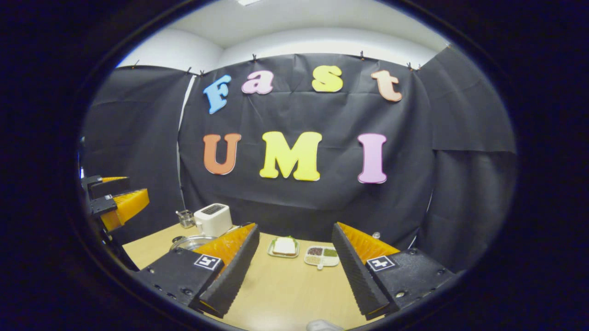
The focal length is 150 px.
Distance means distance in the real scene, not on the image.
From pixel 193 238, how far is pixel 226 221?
341mm

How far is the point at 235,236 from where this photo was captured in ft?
0.355

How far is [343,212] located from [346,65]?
1.092 metres

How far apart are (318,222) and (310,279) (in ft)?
1.397

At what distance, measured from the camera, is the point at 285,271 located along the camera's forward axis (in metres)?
0.474

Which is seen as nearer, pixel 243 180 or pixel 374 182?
pixel 374 182

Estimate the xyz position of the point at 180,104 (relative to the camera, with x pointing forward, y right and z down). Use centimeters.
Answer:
(78.5, -90.3, -57.8)

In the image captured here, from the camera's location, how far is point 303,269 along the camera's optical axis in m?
0.489

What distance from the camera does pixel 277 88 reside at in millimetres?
851

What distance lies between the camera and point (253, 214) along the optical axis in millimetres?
881

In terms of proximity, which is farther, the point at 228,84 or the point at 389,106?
the point at 228,84

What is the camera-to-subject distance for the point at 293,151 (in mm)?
849

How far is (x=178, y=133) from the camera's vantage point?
0.809m

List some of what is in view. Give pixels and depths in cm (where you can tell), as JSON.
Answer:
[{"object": "small wire holder", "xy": [185, 218]}, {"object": "sandwich plate", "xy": [284, 247], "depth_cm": 60.2}]

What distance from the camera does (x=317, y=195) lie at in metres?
0.817

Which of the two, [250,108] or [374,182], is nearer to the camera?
[374,182]

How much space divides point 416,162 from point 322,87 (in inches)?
30.93

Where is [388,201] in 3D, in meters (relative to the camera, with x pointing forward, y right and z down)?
(0.735, 0.546, 0.218)
